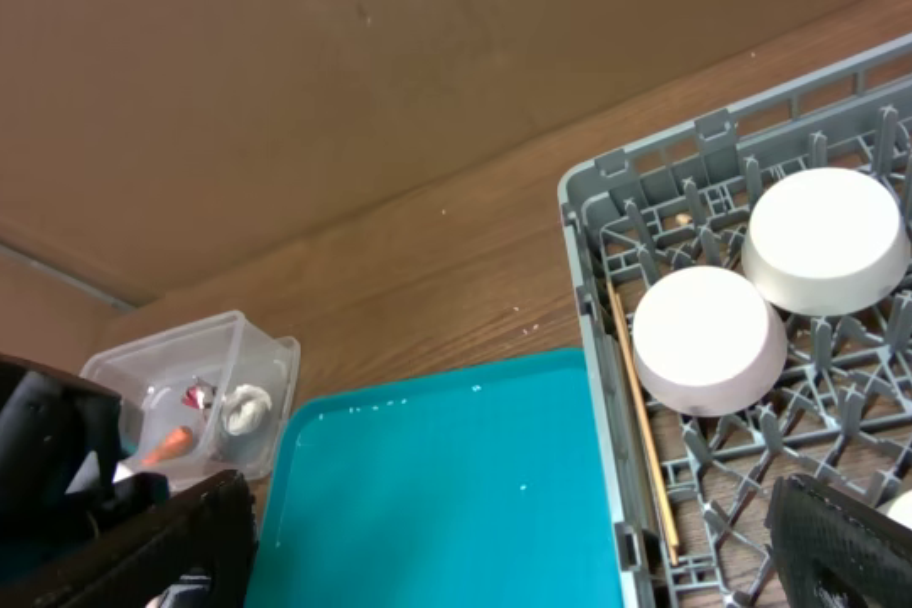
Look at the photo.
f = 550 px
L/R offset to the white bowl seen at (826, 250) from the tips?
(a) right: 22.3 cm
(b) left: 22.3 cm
(a) right: 22.3 cm
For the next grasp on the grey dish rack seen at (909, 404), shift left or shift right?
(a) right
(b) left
(a) right
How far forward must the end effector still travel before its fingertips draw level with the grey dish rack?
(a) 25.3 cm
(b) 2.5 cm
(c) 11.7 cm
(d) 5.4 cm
(a) 25.3 cm
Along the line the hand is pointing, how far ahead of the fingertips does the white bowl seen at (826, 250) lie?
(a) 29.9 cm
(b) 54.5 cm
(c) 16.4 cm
(a) 29.9 cm
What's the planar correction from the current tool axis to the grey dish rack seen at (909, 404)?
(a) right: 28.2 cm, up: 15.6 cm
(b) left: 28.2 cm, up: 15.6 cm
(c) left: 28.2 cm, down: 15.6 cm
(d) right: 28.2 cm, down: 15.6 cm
(d) right: 28.2 cm, down: 15.6 cm
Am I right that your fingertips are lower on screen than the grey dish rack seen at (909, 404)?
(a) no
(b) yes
(b) yes
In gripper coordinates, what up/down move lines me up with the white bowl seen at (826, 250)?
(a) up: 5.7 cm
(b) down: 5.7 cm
(b) down: 5.7 cm
